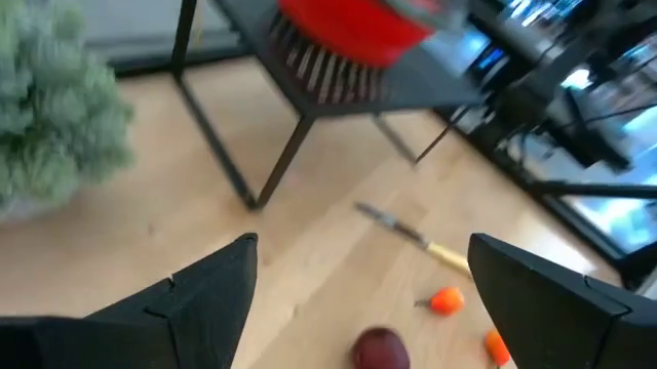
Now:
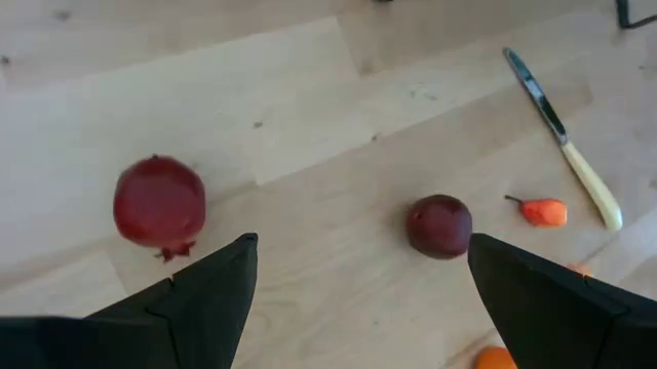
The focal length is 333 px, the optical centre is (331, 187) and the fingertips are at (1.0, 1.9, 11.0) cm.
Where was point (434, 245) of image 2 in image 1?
out of view
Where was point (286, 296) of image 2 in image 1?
out of view
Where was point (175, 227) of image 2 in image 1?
out of view
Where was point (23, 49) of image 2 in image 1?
out of view
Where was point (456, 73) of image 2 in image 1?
[329, 234]
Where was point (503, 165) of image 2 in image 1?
[398, 281]
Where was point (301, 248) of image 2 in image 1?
out of view
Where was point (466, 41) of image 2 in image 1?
[325, 211]
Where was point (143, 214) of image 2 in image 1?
out of view
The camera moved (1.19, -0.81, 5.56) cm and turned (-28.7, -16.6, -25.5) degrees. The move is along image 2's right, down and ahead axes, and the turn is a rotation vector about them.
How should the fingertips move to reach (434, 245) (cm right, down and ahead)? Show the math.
Same point in image 1: out of view, so can't triangulate
Depth ≈ 21.9 cm
Right of the camera = (x - centre x) * depth / focal length = (434 - 331) * 21.9 / 333 = 6.8 cm
Down from the camera = (y - centre y) * depth / focal length = (245 - 187) * 21.9 / 333 = 3.8 cm
From the fingertips = (right, down, depth) - fingertips = (6.8, 3.8, 21.9) - (1.0, 1.9, 11.0) = (5.8, 1.9, 10.9) cm
Between the fingers? no
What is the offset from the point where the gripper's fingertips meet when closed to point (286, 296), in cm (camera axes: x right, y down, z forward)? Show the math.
Same point in image 1: out of view, so can't triangulate
Depth ≈ 21.6 cm
Right of the camera = (x - centre x) * depth / focal length = (286 - 331) * 21.6 / 333 = -2.9 cm
Down from the camera = (y - centre y) * depth / focal length = (296 - 187) * 21.6 / 333 = 7.1 cm
From the fingertips = (right, down, depth) - fingertips = (-2.9, 7.1, 21.6) - (1.0, 1.9, 11.0) = (-3.9, 5.2, 10.6) cm
Between the fingers? no
